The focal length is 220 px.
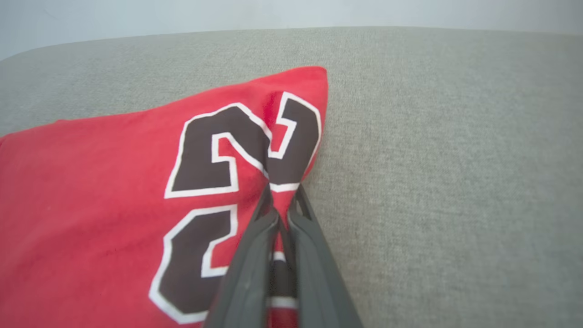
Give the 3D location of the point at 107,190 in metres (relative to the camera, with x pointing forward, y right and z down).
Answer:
(0.127, -0.107, 0.006)

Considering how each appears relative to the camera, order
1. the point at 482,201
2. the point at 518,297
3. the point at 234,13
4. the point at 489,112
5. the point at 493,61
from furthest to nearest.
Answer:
the point at 234,13
the point at 493,61
the point at 489,112
the point at 482,201
the point at 518,297

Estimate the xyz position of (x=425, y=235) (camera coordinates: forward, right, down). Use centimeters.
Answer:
(10.4, 6.3, 2.6)

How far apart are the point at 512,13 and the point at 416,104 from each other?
1.279ft

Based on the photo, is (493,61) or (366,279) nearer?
(366,279)

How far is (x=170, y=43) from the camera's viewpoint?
26.4 centimetres

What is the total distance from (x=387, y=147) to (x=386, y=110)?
0.113ft

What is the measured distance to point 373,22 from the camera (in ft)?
1.274

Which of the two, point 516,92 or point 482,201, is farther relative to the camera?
point 516,92

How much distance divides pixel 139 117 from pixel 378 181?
176mm

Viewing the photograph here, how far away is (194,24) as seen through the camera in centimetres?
44.7

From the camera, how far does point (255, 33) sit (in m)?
0.271

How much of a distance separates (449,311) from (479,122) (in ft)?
0.391

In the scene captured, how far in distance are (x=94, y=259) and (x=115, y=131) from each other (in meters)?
0.099

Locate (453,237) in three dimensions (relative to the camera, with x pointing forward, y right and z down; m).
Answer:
(0.103, 0.076, 0.027)

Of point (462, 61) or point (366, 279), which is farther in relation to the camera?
point (462, 61)

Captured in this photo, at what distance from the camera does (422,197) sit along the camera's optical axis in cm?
11.5

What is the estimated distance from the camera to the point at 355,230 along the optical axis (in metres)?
0.109

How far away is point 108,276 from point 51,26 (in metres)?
0.757

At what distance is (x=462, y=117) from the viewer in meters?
0.144

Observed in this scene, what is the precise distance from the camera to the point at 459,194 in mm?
114

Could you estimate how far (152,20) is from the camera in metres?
0.455

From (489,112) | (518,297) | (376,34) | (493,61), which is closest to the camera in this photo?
(518,297)
